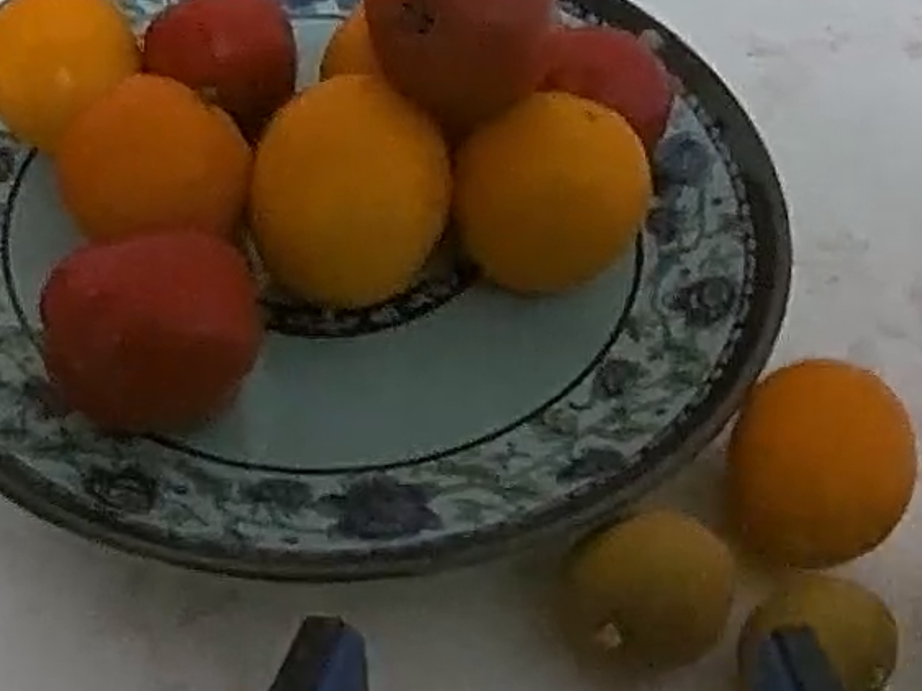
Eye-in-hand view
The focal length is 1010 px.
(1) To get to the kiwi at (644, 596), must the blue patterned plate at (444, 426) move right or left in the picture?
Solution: right
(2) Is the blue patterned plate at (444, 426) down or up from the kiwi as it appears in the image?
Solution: up
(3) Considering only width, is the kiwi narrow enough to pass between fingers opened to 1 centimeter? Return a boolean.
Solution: false
